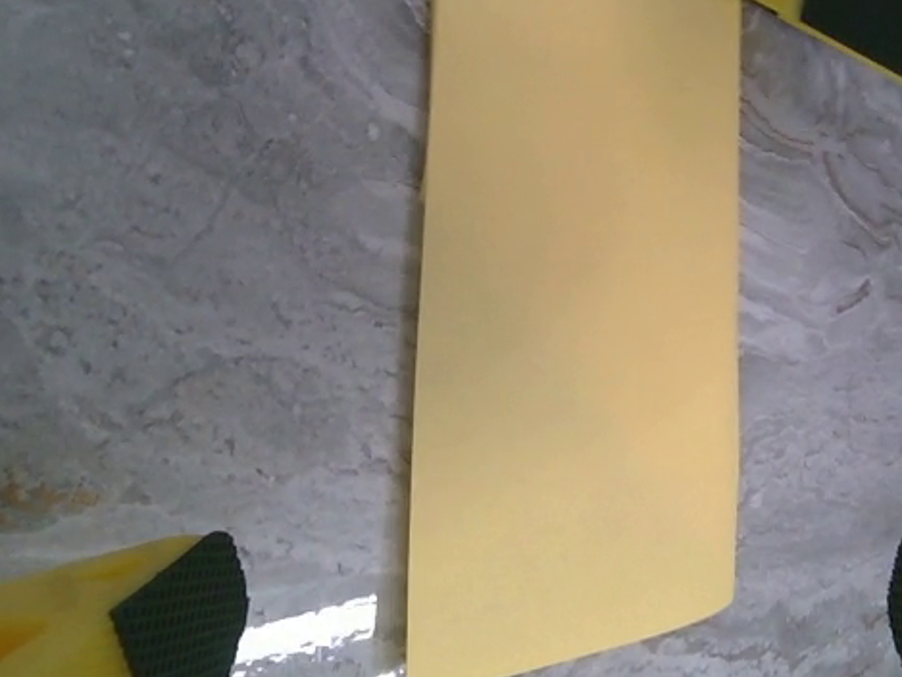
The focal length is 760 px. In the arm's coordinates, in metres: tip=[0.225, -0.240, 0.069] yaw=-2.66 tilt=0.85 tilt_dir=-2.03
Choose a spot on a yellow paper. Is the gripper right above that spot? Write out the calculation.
Yellow paper: at (577, 383)
Spot straight below the gripper: (353, 491)
Gap right in the image ≈ 0.053 m
Gap up in the image ≈ 0.015 m
Image right, in the arm's axes = (cos(yaw), sin(yaw)) = (cos(-2.66), sin(-2.66)) = (-0.886, -0.463)
Image up, in the arm's axes = (-sin(yaw), cos(yaw)) = (0.463, -0.886)
Move = gap right × image right + gap up × image up = 0.053 × (-0.886, -0.463) + 0.015 × (0.463, -0.886) = (-0.040, -0.038) m
Target = tip + move = (0.225, -0.240) + (-0.040, -0.038) = (0.185, -0.278) m
Distance to move = √((-0.040)² + (-0.038)²) = 0.055 m
Lined up (within 0.02 m)? 0.055 ≥ 0.02, so no
